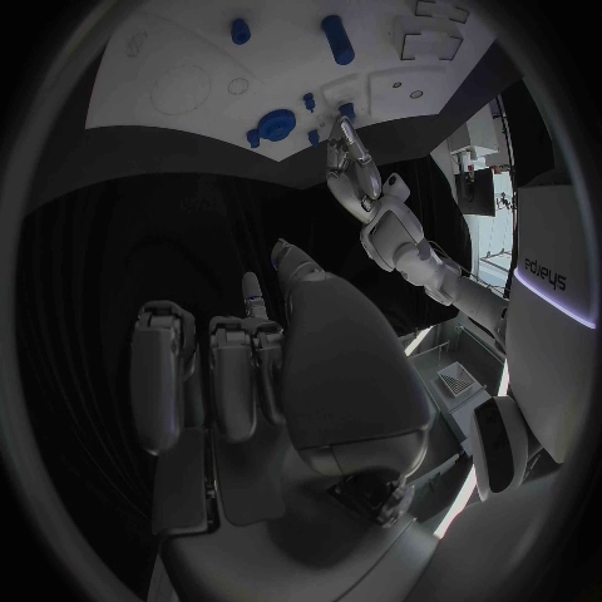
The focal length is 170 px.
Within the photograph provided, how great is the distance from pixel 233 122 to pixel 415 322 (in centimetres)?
155.9

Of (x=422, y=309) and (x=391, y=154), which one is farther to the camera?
(x=422, y=309)

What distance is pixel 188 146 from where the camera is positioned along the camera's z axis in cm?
18.2

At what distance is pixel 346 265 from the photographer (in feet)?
3.38

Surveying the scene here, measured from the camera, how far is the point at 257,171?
40.8cm

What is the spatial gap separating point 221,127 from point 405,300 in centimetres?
138.2

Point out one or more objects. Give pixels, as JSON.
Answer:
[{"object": "board", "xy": [151, 69]}]

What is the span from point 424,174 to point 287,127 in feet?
4.84

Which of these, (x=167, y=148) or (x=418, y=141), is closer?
(x=167, y=148)

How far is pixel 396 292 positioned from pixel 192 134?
4.334 ft

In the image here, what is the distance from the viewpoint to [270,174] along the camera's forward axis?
472mm

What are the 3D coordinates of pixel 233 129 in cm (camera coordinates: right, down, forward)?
(-9.6, -20.5, 19.5)

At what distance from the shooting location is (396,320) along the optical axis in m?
1.19

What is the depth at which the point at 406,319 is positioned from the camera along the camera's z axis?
1.20 m

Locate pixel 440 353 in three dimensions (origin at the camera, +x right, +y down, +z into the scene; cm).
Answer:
(249.7, 74.7, 225.6)

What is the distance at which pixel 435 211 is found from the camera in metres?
1.10

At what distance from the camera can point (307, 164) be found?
479mm
